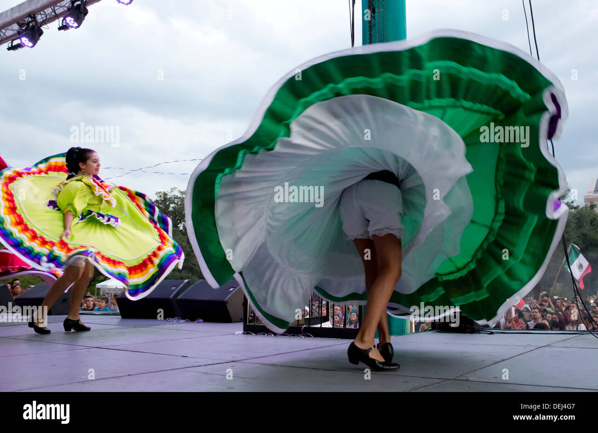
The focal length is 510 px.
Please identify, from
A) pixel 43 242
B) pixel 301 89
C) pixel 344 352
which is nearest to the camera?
pixel 301 89

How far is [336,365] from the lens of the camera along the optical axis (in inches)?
96.3

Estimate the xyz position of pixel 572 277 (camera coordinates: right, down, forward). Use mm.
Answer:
(2044, 456, 3842)

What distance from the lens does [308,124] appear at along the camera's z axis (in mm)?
2152

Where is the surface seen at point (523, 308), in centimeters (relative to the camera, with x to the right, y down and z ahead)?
(295, 122, 677)

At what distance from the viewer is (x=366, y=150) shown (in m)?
2.29

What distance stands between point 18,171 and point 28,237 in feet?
2.83

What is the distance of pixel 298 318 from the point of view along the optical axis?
2850 mm

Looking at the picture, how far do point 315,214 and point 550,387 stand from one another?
1318mm

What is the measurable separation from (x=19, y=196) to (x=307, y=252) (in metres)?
2.87

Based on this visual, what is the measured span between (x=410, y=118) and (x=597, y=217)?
21630mm

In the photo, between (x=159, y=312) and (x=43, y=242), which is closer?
(x=43, y=242)

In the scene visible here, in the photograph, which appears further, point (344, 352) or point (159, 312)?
point (159, 312)

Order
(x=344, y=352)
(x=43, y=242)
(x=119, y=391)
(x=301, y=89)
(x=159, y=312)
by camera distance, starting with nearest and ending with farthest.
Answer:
(x=119, y=391), (x=301, y=89), (x=344, y=352), (x=43, y=242), (x=159, y=312)

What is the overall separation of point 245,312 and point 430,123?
2.65 metres

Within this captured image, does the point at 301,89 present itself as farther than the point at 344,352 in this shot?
No

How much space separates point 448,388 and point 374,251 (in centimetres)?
83

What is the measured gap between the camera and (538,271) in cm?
240

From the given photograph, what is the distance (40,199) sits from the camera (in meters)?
4.38

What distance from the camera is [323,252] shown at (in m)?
2.77

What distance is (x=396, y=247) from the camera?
2320 mm

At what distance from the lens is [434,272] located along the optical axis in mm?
2748

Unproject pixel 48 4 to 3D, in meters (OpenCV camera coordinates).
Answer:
(-6.39, -5.38, 13.09)
